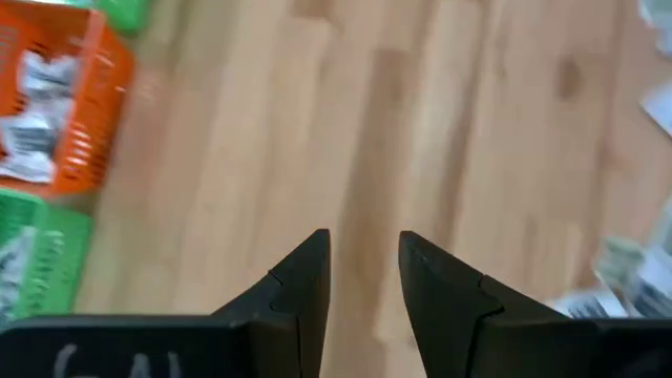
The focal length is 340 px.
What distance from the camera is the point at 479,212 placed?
0.254 metres

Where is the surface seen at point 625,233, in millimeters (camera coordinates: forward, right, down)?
(238, 203, 29)

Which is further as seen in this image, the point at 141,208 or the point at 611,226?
the point at 141,208

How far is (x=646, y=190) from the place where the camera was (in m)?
0.239

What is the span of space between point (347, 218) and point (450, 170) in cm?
8.8

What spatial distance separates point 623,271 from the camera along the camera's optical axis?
0.234 metres

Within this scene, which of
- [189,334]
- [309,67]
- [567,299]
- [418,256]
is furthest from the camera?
[309,67]

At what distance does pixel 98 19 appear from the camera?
25.3 cm

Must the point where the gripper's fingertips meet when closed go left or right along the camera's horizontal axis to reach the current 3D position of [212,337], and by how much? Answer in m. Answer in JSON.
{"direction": "left", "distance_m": 0.023}

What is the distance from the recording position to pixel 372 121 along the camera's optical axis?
0.898ft

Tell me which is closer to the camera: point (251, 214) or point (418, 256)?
point (418, 256)

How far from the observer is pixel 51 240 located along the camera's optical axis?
256 millimetres

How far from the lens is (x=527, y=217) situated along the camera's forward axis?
249 millimetres

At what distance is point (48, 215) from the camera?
25.0 centimetres

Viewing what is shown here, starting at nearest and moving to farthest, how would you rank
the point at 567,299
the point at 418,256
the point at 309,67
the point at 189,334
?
the point at 189,334
the point at 418,256
the point at 567,299
the point at 309,67

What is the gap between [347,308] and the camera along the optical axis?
10.18 inches

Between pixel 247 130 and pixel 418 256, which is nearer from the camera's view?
pixel 418 256

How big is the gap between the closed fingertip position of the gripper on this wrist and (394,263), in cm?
15.6

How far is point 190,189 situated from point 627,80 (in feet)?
1.155

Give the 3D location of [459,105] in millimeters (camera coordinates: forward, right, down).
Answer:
(266, 95, -68)

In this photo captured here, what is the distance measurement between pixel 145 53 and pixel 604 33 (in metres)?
0.385

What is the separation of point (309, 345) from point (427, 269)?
32mm

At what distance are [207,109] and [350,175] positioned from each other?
13.9 cm

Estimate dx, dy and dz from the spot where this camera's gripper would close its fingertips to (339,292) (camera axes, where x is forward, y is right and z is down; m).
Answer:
(0.151, -0.009, 0.058)

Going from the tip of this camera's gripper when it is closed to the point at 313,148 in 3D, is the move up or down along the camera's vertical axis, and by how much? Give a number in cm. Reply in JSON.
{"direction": "up", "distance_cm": 5.4}

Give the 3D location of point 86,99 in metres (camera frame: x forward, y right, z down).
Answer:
(0.259, -0.194, -0.071)

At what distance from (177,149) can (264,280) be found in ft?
0.854
